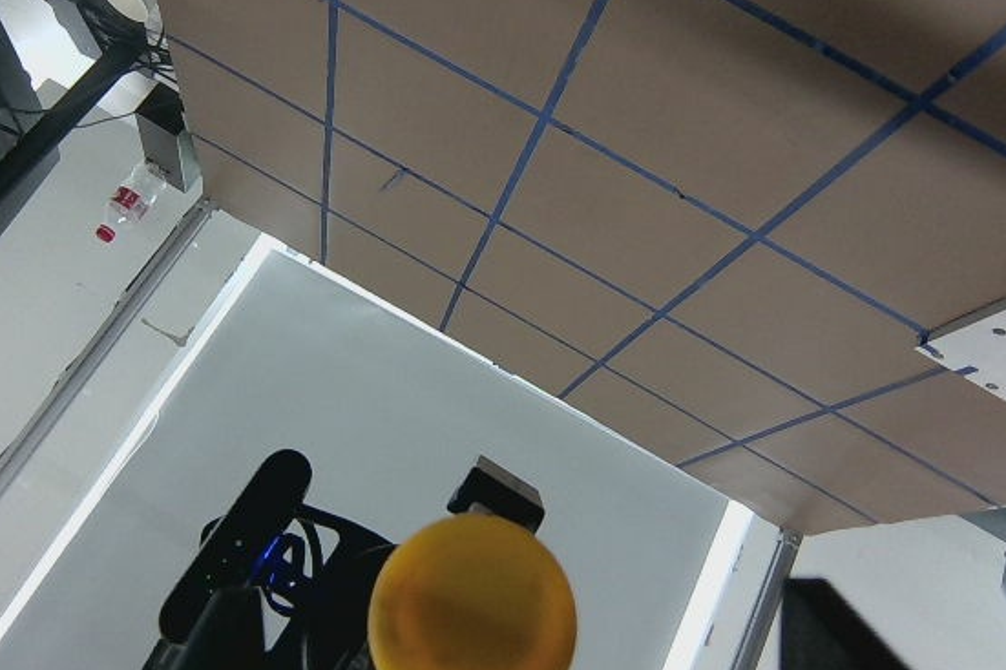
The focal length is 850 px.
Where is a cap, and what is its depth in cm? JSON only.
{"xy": [470, 617], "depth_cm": 18.0}
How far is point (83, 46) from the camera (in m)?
1.311
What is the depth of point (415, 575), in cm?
18.6
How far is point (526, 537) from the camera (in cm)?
19.0
